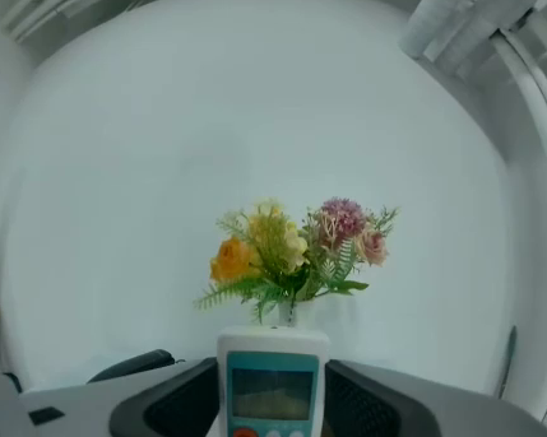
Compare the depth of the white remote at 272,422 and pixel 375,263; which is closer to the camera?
The white remote at 272,422.
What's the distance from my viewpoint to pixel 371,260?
8.2 in.
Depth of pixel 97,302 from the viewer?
16.9 in.
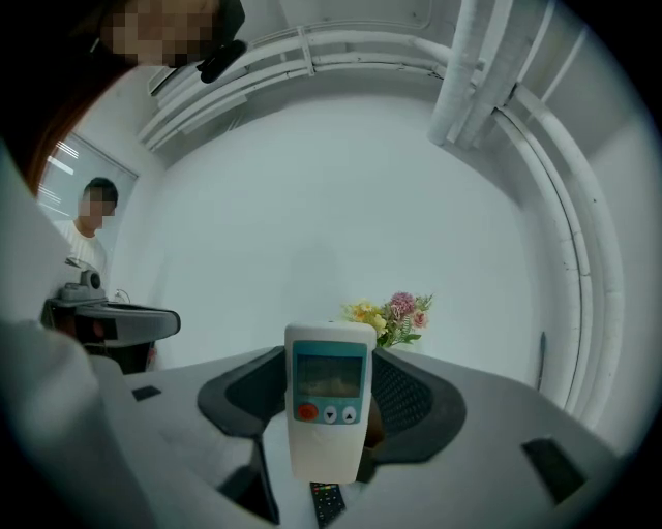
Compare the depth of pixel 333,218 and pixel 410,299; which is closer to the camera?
Pixel 410,299.
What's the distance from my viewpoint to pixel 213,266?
28.8 in.
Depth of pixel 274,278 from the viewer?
26.4 in.
